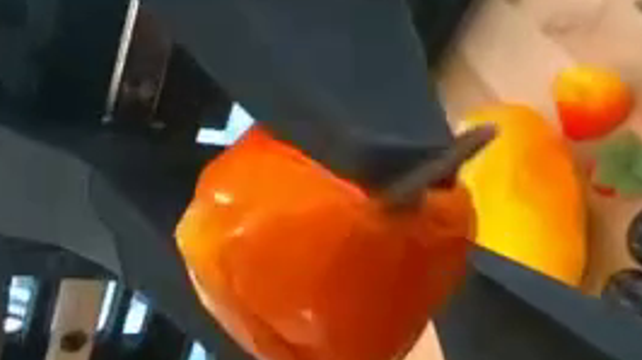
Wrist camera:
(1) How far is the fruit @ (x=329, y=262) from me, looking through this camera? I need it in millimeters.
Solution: Looks like 73 millimeters.
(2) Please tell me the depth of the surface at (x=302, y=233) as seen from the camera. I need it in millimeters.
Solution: 73 millimeters, roughly.
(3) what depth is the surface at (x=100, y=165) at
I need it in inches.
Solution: Looks like 4.6 inches.
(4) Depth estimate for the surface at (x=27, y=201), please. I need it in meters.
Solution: The surface at (x=27, y=201) sits about 0.120 meters away.
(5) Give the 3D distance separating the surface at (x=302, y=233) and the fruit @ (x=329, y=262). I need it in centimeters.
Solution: Close to 0.3 centimeters.
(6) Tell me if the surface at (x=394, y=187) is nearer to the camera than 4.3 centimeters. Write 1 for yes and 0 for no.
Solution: 0
